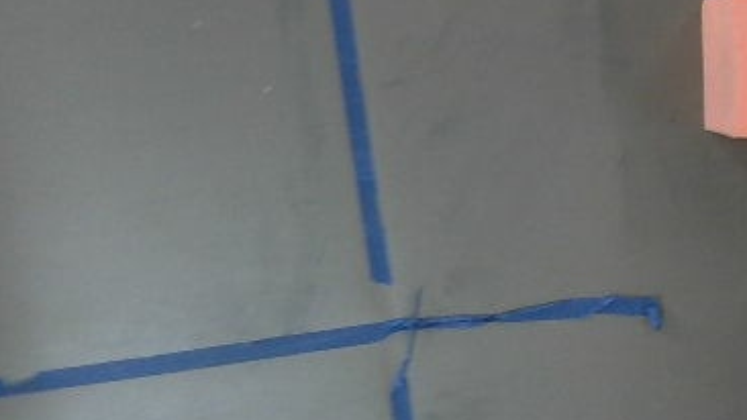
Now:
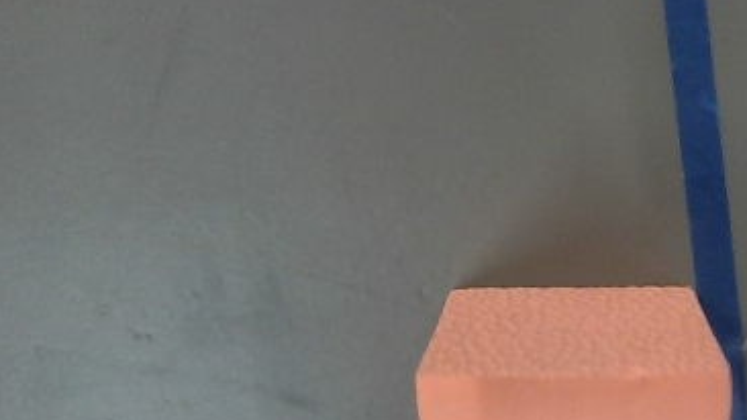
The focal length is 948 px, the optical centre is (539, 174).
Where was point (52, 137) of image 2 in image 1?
out of view
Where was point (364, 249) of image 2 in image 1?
out of view
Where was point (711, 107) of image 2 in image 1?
out of view
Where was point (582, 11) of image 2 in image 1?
out of view
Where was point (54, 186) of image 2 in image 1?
out of view
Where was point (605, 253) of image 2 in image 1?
out of view
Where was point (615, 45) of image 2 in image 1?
out of view
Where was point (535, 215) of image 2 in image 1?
out of view
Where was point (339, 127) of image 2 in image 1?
out of view
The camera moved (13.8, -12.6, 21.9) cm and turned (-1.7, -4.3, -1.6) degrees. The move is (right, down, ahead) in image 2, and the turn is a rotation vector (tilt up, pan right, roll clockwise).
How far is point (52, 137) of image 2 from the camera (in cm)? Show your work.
In image 1: out of view, so can't triangulate
Depth ≈ 22.8 cm
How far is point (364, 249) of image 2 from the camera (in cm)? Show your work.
In image 1: out of view, so can't triangulate
Depth ≈ 22.9 cm
